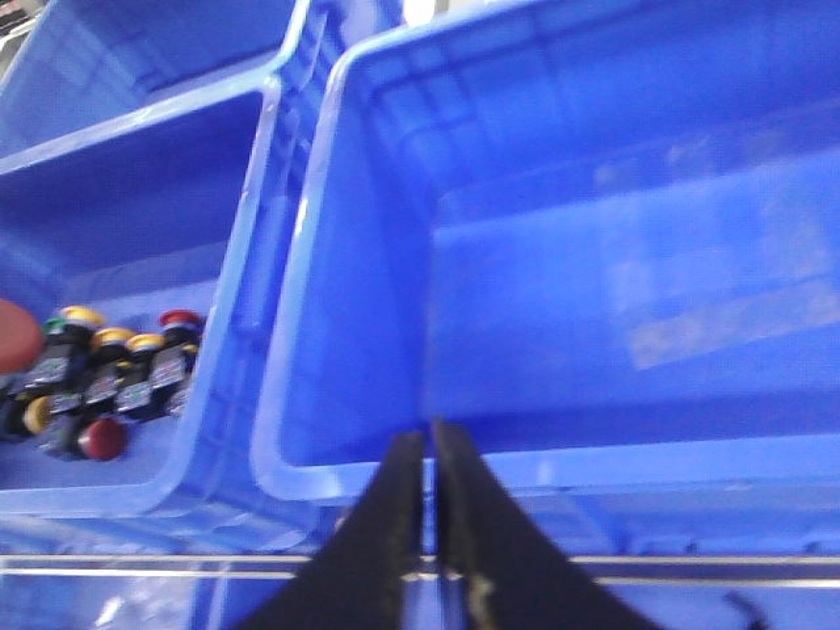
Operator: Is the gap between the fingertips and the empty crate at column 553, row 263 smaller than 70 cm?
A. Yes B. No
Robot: A
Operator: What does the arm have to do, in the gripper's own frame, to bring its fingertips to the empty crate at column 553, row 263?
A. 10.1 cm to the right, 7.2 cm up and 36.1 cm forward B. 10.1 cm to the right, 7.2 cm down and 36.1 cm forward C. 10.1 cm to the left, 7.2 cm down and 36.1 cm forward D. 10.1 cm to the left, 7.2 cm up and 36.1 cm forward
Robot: B
